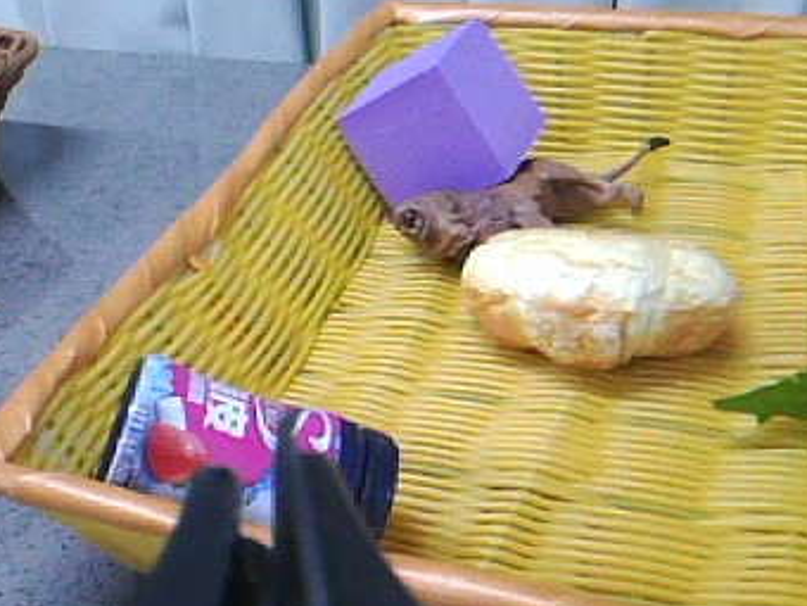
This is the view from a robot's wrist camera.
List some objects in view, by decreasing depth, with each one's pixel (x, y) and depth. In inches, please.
1. purple cube: [456, 110], 19.3 in
2. bread roll: [580, 298], 15.8 in
3. purple can: [174, 419], 12.6 in

